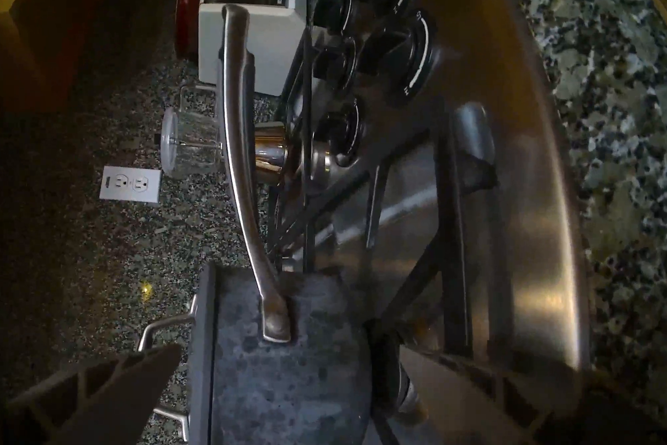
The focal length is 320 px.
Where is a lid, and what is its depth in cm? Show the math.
Location: (169, 118)
Edges: (166, 175), (170, 107)
Span in the image = sqrt((170 - 166)^2 + (175 - 107)^2) = 68 px
Actual span: about 9.5 cm
Distance = focal length * actual span / span in the image = 320 * 9.5 / 68 = 44.7 cm
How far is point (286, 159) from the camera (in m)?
0.48
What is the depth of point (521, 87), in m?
0.12
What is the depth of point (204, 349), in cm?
17.2
